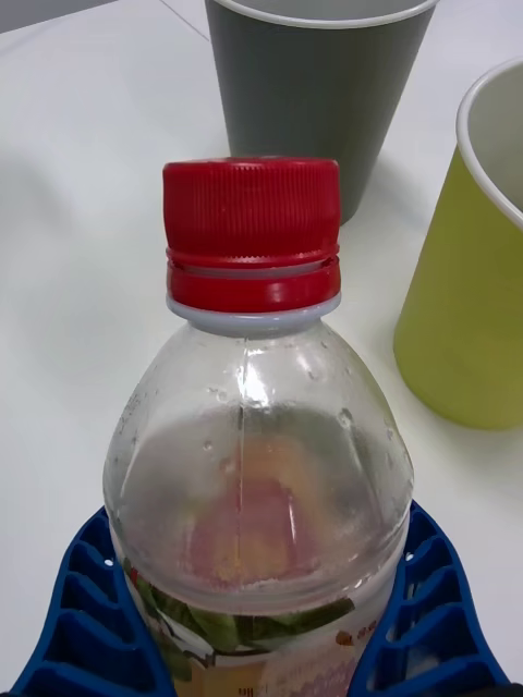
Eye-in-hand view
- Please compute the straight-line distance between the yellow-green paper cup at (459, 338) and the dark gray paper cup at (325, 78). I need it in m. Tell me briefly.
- 0.22m
